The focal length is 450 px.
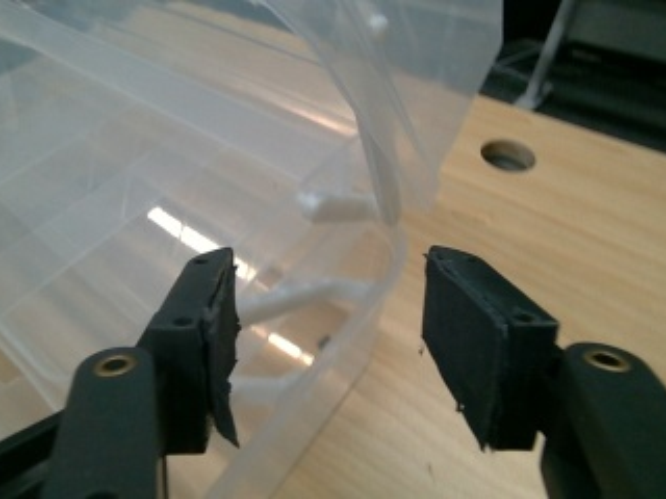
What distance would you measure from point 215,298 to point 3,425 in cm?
14.2

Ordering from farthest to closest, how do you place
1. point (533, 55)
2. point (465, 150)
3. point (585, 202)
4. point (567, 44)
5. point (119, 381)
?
point (533, 55)
point (567, 44)
point (465, 150)
point (585, 202)
point (119, 381)

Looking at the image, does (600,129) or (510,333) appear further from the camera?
(600,129)

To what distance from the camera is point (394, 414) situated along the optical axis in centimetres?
26.8

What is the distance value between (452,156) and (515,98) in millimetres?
1446

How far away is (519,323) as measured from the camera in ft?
0.233

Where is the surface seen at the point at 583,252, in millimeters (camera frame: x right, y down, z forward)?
(189, 2, 360)

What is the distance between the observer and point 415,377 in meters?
0.284

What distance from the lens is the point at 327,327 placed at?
0.304 metres

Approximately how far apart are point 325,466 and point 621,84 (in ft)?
6.631

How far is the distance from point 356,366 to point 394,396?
2.9cm

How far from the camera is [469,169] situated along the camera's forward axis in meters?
0.422

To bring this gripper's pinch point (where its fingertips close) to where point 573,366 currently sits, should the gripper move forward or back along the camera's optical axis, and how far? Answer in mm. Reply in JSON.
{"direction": "back", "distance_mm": 45}

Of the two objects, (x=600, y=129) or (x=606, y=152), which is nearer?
(x=606, y=152)

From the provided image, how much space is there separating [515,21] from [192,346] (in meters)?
2.203

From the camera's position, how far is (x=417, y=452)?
0.837 ft

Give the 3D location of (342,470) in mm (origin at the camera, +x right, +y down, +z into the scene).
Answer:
(5, 120, 246)

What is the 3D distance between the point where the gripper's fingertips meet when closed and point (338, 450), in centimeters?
17.5

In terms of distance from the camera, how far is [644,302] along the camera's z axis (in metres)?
0.332

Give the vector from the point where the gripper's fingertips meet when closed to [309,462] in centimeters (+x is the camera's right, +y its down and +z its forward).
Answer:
(-1.2, 11.1, 13.5)

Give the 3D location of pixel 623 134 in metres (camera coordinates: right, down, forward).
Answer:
(0.957, -0.383, 1.581)

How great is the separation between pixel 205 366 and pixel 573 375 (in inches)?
2.14

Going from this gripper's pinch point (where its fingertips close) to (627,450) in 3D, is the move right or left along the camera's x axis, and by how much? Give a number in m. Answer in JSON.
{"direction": "right", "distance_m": 0.034}

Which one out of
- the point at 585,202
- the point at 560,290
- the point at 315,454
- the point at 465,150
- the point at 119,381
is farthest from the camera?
the point at 465,150

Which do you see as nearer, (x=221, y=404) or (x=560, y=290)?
(x=221, y=404)

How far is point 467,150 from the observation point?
0.441 m

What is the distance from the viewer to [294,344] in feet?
0.968
